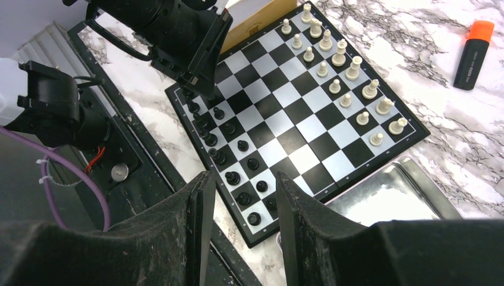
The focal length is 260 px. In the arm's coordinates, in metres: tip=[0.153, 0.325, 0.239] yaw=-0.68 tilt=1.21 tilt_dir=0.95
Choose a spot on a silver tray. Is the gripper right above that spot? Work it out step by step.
Silver tray: pixel (380, 196)
Going straight down, the gripper lands at: (274, 209)
Offset right in the picture: about 0.139 m
Offset up in the picture: about 0.013 m
Picture right, in the arm's axes = (cos(yaw), sin(yaw)) = (cos(-0.68), sin(-0.68)) = (0.778, -0.629)
Picture up, in the arm's axes = (-sin(yaw), cos(yaw)) = (0.629, 0.778)
Move = offset right * picture right + offset up * picture up = 0.139 * (0.778, -0.629) + 0.013 * (0.629, 0.778) = (0.116, -0.077) m
Target = tip + move = (0.153, 0.325) + (0.116, -0.077) = (0.269, 0.248) m
Length of the move = sqrt(0.116^2 + (-0.077)^2) = 0.139 m
Lined up (within 0.02 m)? 0.139 >= 0.02, so no
